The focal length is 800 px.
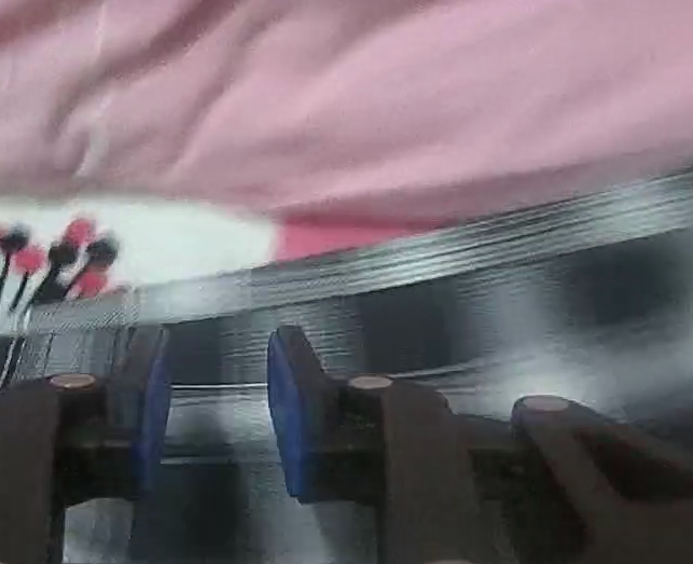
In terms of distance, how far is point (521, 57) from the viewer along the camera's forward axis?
0.20 metres

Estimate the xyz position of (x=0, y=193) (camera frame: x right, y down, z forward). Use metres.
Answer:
(-0.105, -0.026, 0.229)

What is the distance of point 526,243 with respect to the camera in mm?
197

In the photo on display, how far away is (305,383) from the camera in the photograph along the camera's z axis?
0.380ft

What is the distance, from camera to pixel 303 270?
0.21 m

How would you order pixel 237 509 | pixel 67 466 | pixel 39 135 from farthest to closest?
1. pixel 39 135
2. pixel 237 509
3. pixel 67 466

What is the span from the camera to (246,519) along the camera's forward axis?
0.18 metres

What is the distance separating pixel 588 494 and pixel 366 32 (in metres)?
0.15

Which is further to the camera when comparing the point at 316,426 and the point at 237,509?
the point at 237,509

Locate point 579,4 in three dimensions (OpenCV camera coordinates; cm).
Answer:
(6.2, -6.9, 19.5)

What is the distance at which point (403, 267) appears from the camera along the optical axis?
201 mm

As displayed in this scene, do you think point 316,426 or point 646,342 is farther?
point 646,342

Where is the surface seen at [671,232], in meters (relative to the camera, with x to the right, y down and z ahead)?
(0.083, -0.010, 0.193)

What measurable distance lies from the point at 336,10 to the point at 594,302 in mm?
98

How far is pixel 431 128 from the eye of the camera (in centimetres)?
19.9

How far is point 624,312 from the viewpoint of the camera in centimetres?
19.0

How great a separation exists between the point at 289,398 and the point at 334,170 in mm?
95

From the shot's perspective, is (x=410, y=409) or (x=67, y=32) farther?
(x=67, y=32)

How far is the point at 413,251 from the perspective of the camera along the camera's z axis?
7.95 inches

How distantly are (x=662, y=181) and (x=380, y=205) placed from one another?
74 millimetres

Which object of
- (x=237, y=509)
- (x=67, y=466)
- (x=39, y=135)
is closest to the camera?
(x=67, y=466)

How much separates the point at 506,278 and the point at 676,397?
0.169 ft

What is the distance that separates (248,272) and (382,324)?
4.0cm
